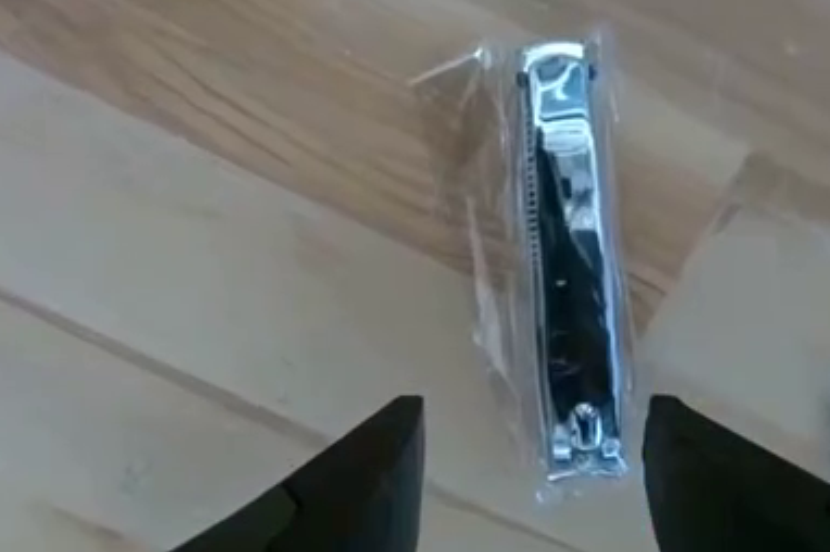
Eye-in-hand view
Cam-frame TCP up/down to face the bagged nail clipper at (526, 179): up
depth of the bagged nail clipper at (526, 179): 13 cm
